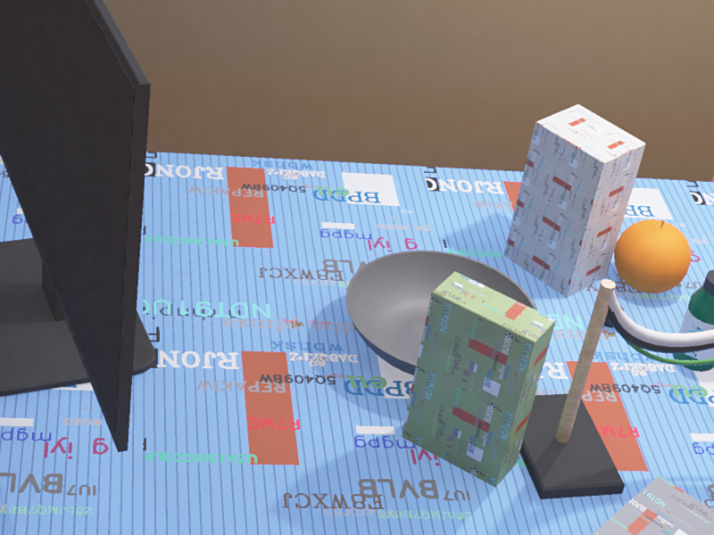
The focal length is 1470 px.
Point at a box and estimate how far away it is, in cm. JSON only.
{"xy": [476, 377], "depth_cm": 125.5}
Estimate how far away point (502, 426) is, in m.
1.264
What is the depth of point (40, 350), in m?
1.350
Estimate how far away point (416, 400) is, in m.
1.306
